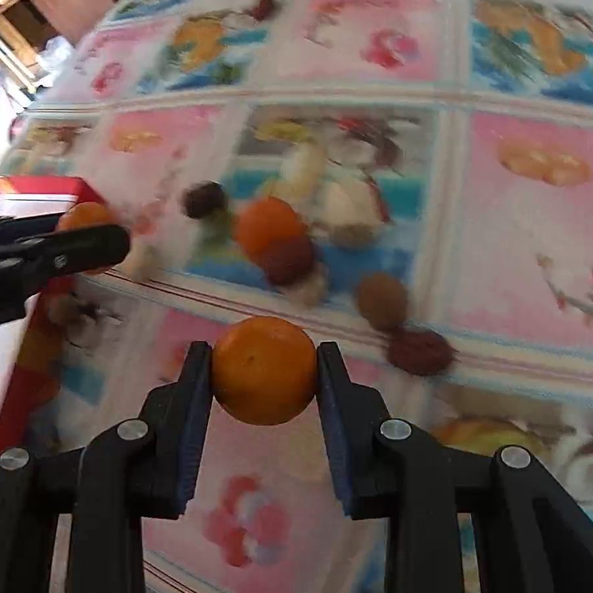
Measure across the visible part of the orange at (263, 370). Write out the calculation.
True size ≈ 3.2 cm
Opposite edges: (263, 316), (263, 425)
Size in pixels = 425 − 316 = 109 px
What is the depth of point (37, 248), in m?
0.137
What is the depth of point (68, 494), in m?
0.062
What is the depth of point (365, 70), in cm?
25.0
